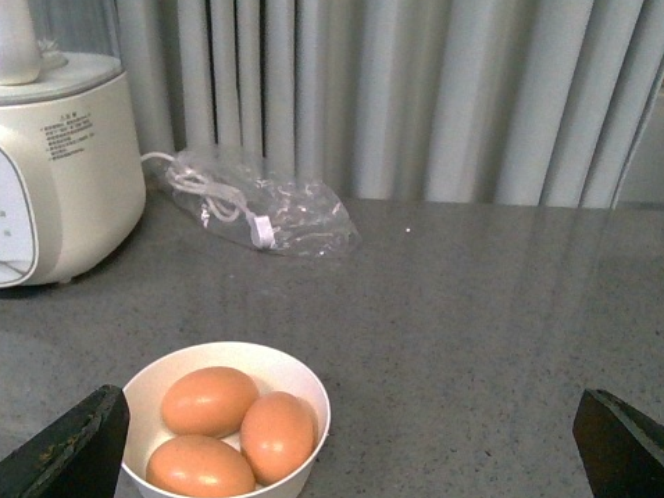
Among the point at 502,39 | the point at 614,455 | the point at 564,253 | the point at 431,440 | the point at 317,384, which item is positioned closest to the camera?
the point at 614,455

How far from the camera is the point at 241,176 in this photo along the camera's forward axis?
0.614m

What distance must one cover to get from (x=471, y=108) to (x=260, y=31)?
25.5cm

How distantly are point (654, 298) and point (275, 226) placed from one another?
0.359 metres

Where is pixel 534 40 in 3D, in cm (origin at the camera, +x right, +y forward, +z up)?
(22.3, 63.9, 23.1)

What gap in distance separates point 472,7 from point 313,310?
0.379 m

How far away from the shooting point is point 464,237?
615mm

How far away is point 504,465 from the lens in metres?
0.330

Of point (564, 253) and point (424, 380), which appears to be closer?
point (424, 380)

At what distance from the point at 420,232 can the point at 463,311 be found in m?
0.158

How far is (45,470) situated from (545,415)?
35.9cm

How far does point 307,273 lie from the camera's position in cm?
52.5

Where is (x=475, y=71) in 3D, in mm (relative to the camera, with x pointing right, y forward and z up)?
(159, 636, 197)

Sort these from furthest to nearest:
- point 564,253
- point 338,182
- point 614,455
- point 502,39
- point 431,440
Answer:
point 338,182
point 502,39
point 564,253
point 431,440
point 614,455

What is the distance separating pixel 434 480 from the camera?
0.317m

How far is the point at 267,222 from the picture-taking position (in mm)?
558

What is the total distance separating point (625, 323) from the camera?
1.566 feet

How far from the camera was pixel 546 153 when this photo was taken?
686mm

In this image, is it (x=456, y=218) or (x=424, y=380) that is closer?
(x=424, y=380)

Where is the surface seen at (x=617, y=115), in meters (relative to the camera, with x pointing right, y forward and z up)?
(0.325, 0.658, 0.151)

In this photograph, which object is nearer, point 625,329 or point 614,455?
point 614,455

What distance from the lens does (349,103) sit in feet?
2.240

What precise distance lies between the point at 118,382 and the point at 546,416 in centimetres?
29.3
